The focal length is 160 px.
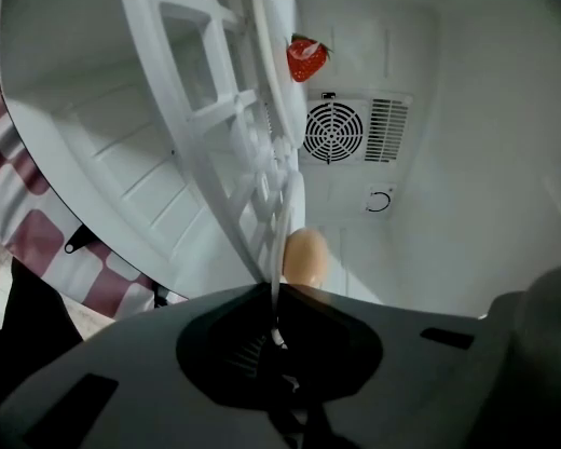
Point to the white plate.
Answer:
(295, 207)

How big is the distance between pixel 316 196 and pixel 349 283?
0.487 ft

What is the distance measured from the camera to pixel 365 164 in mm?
210

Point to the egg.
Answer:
[305,256]

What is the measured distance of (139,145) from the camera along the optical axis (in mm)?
159

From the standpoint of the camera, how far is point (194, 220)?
29.1 centimetres

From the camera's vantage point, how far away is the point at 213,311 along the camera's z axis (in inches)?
2.70

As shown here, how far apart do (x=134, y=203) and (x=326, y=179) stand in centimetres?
28.1

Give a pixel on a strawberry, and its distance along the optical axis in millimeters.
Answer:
(303,58), 85 millimeters

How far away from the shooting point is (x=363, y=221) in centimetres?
28.7

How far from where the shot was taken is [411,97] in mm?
126

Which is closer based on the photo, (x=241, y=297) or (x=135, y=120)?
(x=241, y=297)

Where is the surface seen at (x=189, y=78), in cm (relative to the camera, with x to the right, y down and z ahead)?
(-12.4, -19.6, 15.1)

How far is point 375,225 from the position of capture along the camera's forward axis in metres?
0.280

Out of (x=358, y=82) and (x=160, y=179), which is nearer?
(x=358, y=82)

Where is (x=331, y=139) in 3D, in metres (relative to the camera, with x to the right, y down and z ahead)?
(0.066, -0.107, 0.186)

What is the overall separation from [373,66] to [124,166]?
0.316 metres

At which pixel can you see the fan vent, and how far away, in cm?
(332, 132), 17.7 cm

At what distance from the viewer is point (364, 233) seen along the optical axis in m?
0.275

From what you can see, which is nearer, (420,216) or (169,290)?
(420,216)

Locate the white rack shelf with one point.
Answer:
(200, 117)

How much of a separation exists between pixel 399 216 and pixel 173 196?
0.373m
